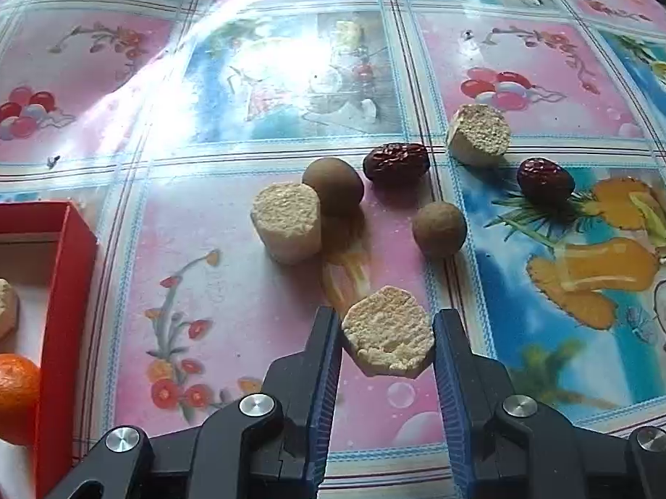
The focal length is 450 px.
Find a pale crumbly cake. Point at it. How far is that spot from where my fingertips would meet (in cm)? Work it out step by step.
Where the fingertips would meet: pixel (384, 334), depth ≈ 13.1 cm
Pale crumbly cake: pixel (389, 343), depth ≈ 11.0 cm
Ahead = object depth - fingertip depth = 11.0 - 13.1 = -2.1 cm
Right of the fingertips ≈ 0.1 cm
Down from the fingertips ≈ -0.3 cm
Straight-line distance = √(ahead² + right² + down²) = √((-2.1)² + 0.1² + (-0.3)²) = 2.1 cm
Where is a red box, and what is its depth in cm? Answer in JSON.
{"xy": [69, 296], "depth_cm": 14.2}
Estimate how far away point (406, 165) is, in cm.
19.3
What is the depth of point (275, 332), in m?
0.162
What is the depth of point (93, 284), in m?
0.164
